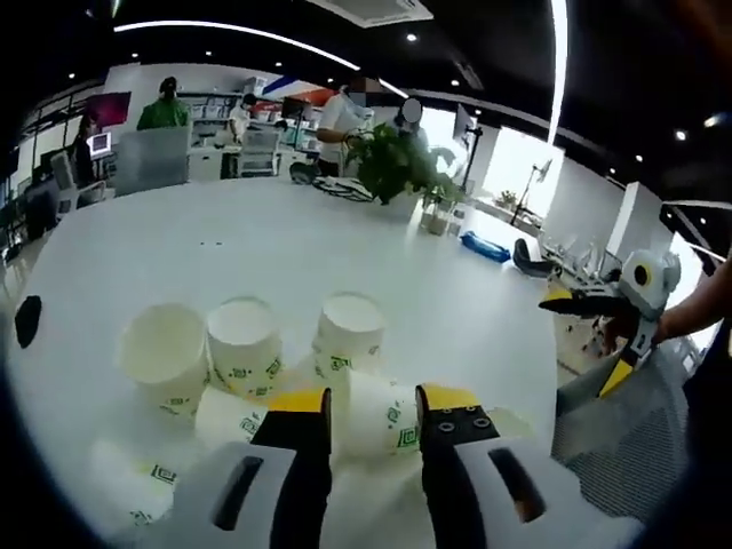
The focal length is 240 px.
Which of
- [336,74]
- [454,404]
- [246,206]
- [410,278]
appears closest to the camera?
[454,404]

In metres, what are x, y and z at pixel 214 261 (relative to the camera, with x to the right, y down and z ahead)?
(-0.257, -0.020, 0.335)

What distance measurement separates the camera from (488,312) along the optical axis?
16.22 inches

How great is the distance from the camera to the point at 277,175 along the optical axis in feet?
8.72

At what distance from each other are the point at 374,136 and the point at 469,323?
61.0cm

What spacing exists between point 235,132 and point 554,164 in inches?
240.19

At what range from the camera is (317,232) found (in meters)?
0.53

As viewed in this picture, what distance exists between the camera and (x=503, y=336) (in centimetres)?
35.4

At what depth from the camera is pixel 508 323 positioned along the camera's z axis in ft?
1.29

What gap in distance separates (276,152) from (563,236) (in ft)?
17.40

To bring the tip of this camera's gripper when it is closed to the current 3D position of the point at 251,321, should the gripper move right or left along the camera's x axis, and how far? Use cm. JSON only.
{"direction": "left", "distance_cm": 8.2}

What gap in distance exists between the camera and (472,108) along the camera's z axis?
13.791 feet

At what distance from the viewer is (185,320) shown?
0.13 meters

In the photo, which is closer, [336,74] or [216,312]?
[216,312]

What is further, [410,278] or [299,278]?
[410,278]

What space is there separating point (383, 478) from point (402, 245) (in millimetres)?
513

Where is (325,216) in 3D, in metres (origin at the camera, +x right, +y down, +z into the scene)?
(-0.128, -0.156, 0.646)

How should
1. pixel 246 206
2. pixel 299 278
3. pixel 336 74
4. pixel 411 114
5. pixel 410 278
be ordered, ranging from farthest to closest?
1. pixel 336 74
2. pixel 411 114
3. pixel 246 206
4. pixel 410 278
5. pixel 299 278

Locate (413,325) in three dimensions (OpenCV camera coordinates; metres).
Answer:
(0.058, 0.073, 0.331)

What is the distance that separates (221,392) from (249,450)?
9.0 cm

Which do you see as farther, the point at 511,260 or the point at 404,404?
the point at 511,260

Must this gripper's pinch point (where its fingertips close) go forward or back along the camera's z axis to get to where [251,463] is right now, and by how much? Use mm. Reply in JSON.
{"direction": "back", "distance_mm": 77}

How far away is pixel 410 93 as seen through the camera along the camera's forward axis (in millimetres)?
4548

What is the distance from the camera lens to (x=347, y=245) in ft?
1.68

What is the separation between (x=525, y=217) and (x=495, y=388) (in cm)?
353.0

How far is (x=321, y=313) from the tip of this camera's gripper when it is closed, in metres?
0.07

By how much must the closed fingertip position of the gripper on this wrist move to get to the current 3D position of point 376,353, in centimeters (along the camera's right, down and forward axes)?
(0.7, 1.7, 7.3)
